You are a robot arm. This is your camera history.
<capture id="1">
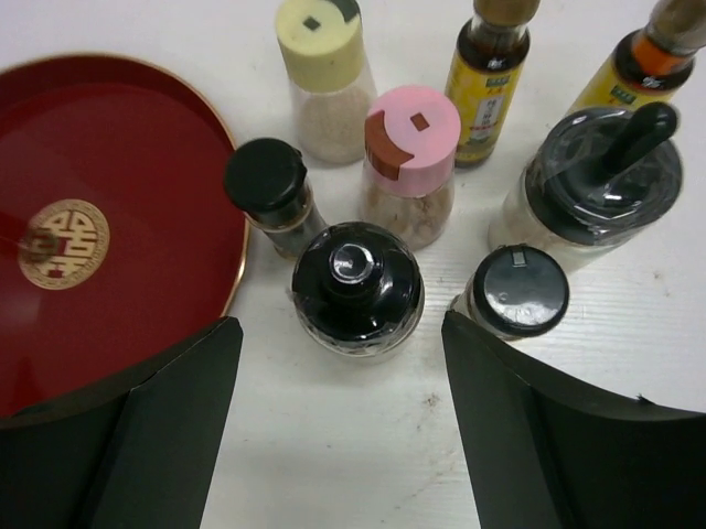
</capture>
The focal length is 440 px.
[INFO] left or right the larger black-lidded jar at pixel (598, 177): right
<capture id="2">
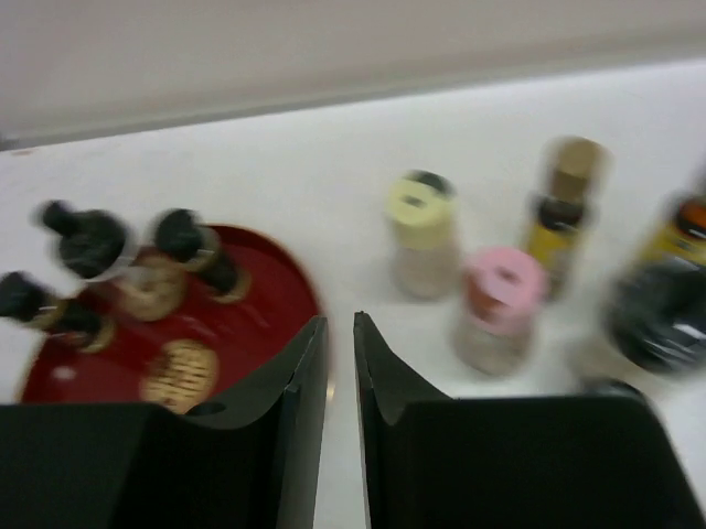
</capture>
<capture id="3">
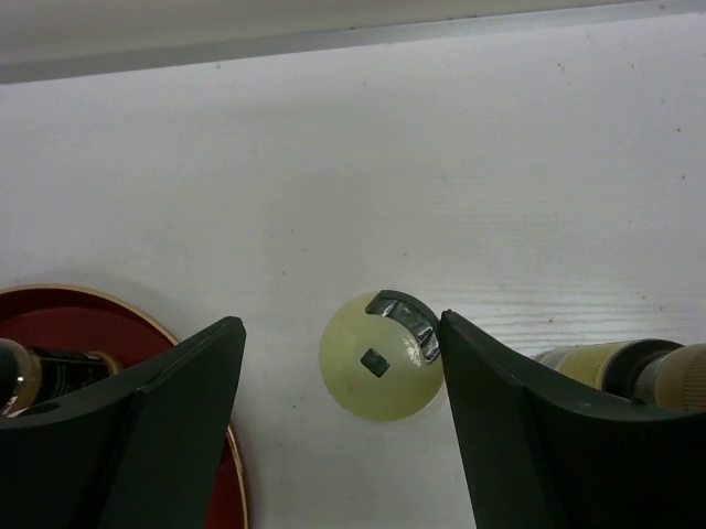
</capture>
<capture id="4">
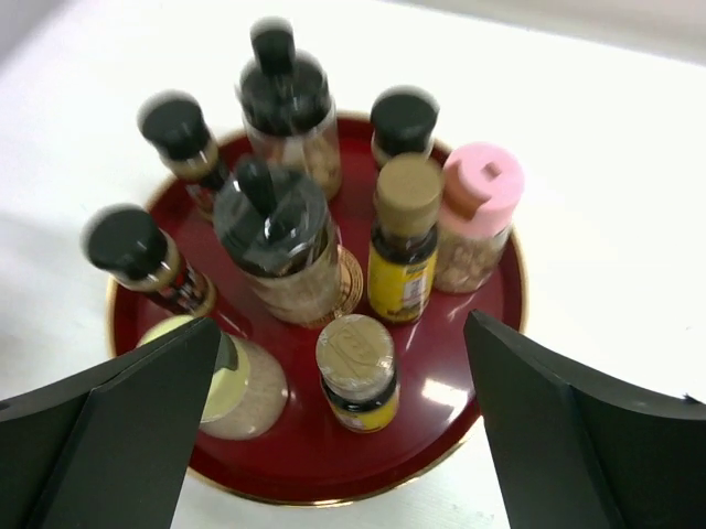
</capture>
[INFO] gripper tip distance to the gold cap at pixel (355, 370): 2.2 cm
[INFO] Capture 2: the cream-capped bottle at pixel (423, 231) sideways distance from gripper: right: 5.3 cm
